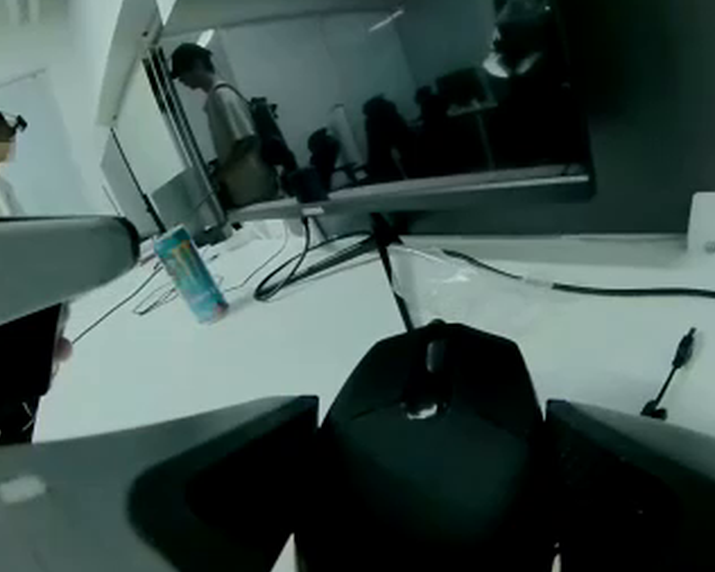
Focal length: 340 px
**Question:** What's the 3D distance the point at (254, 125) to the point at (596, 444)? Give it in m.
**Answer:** 0.441 meters.

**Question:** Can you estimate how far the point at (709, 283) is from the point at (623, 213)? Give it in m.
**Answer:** 0.101 meters.

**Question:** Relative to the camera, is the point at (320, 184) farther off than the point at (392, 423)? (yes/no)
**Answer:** Yes.

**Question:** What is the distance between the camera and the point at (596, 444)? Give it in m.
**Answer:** 0.069 meters.

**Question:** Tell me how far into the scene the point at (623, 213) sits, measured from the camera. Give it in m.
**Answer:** 0.248 meters.

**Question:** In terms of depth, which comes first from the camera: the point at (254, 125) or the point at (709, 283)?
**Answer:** The point at (709, 283).

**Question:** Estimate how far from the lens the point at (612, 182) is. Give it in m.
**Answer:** 0.239 meters.

